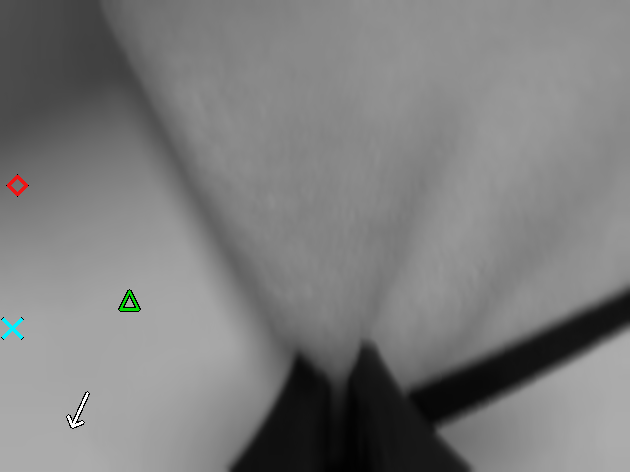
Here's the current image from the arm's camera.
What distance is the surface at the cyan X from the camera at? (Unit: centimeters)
Approximately 17.7 centimetres.
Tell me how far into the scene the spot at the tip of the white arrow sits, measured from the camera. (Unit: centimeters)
It's roughly 18.7 centimetres from the lens.
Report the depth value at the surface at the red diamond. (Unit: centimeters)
That's 16.5 centimetres.
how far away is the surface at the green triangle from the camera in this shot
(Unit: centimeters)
About 17.7 centimetres from the camera.
